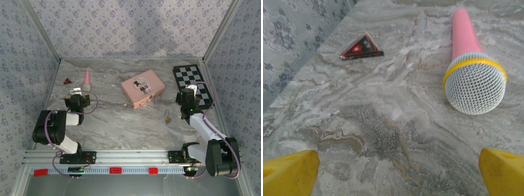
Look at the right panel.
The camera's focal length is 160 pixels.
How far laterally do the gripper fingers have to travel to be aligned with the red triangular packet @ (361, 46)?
5.6 centimeters to the left
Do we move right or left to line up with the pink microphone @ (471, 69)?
right
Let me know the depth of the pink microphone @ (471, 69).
about 12.8 centimeters
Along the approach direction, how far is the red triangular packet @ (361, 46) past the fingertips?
about 19.0 centimeters
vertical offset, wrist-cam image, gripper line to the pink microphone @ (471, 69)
3.7 centimeters up
